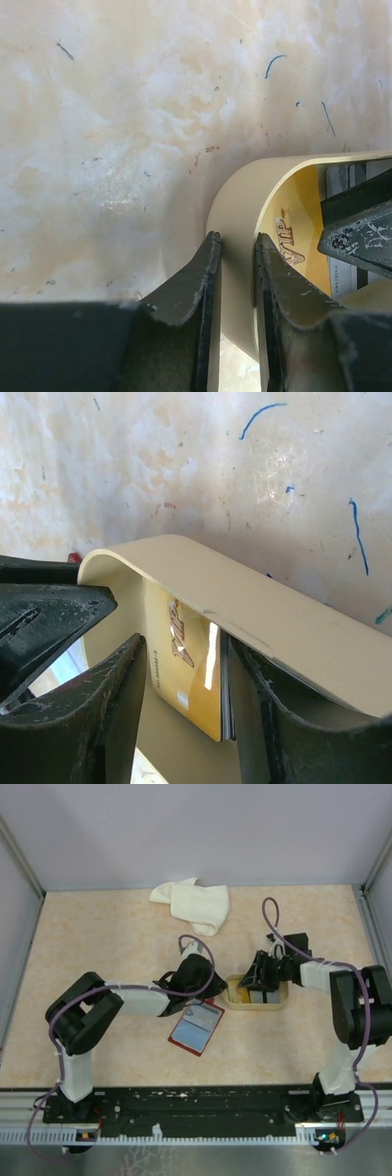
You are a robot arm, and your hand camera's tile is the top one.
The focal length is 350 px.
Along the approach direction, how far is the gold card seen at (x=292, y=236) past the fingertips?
25mm

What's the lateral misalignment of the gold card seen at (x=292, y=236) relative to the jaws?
28mm to the right

